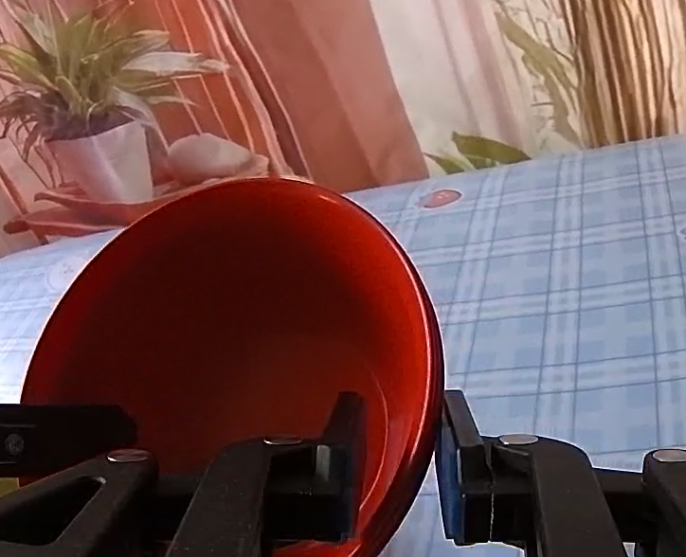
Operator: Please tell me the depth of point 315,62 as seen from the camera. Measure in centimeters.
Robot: 56.5 centimeters from the camera.
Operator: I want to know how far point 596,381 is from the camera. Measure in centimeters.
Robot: The camera is 29.0 centimeters from point 596,381.
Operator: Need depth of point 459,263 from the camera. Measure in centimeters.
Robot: Looks like 39.6 centimeters.
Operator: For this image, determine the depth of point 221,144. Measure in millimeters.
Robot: I'd say 652 millimeters.
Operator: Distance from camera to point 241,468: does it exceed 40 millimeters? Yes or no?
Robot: Yes
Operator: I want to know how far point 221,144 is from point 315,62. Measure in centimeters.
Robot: Estimated: 13.7 centimeters.
